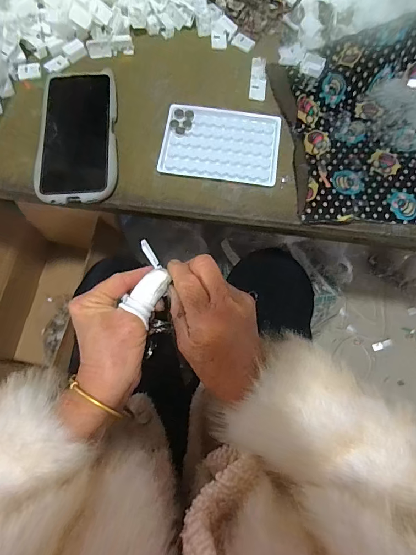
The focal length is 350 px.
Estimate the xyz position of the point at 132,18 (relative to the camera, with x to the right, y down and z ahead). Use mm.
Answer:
(-95, -328, 438)

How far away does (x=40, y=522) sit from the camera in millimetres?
202

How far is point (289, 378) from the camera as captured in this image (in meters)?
0.279

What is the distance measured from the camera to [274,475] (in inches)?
10.51

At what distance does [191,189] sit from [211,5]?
0.275 metres

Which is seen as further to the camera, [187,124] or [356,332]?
[356,332]

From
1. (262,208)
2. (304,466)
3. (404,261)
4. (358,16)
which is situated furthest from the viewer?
(404,261)

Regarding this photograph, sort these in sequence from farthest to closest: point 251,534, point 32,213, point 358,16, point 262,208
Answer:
point 32,213 > point 358,16 > point 262,208 > point 251,534

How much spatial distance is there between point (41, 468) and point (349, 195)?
376 millimetres

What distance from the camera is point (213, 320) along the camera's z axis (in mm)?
257

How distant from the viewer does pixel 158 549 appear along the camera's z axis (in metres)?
0.193

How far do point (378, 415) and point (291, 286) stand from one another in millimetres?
324

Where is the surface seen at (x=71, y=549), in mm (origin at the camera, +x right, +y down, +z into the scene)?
(-73, 145, 185)

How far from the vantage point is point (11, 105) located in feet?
1.365

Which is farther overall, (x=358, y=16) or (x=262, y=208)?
(x=358, y=16)

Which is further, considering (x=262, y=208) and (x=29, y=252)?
(x=29, y=252)

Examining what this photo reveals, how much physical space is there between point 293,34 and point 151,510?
53.5 cm

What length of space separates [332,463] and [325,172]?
0.286m

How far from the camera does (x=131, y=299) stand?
0.996 feet

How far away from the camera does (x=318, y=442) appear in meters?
0.259

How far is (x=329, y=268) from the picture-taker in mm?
954

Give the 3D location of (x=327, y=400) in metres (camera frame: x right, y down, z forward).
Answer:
(0.094, 0.096, 0.271)

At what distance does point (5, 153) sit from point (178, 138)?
197 mm
